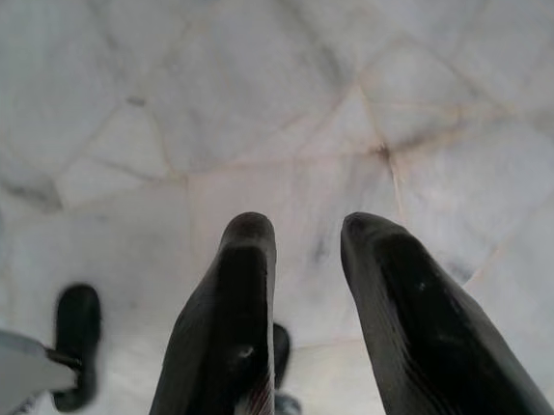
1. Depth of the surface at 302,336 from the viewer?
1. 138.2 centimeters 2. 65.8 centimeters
2
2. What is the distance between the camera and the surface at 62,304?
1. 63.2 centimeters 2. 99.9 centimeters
1
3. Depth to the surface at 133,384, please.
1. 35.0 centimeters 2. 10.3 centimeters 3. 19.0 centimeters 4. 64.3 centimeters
4
